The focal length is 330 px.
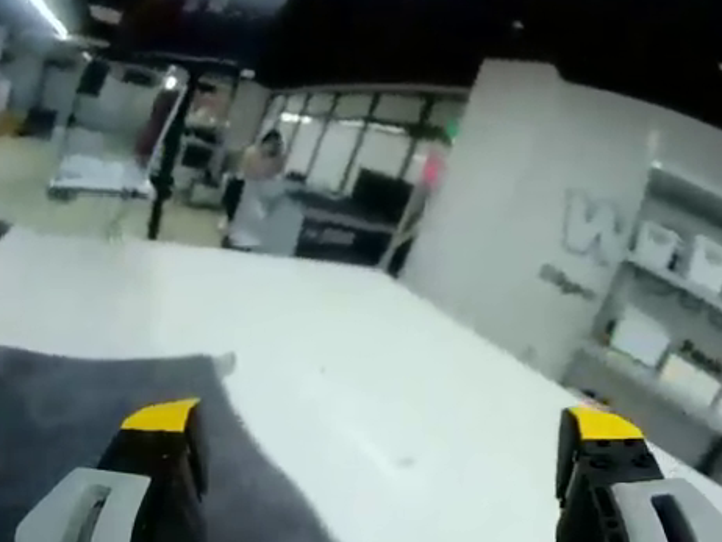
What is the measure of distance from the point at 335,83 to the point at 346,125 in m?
0.911

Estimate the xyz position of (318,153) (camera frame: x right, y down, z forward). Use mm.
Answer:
(-685, -1842, 4979)

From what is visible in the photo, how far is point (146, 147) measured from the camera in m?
0.662

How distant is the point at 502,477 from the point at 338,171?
15.219 ft

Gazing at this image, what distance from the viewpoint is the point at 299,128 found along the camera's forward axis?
534.2 cm

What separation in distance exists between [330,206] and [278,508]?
8.195 ft

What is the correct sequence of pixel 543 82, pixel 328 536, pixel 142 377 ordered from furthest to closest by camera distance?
pixel 543 82 → pixel 142 377 → pixel 328 536

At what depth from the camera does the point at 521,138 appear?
7.850 ft

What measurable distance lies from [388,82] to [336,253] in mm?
2912

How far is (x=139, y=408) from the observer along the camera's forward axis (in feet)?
0.908

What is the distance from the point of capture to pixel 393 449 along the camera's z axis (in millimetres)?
381

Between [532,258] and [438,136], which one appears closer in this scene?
[532,258]

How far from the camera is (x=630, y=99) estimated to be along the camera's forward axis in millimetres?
1730

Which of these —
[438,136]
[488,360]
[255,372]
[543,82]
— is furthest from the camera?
[438,136]

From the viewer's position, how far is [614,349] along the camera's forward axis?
1568 millimetres

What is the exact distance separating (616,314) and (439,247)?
159.6cm

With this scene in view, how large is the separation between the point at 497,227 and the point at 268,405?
2.532 metres

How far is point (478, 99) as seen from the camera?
262.2cm

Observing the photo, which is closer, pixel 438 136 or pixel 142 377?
pixel 142 377

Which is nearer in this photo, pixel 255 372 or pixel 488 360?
pixel 255 372

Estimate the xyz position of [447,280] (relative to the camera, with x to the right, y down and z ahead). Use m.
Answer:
(0.742, 0.083, 2.781)

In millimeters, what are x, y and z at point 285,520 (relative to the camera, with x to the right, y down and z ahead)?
(-69, 224, 230)

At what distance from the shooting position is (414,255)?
2.997 metres
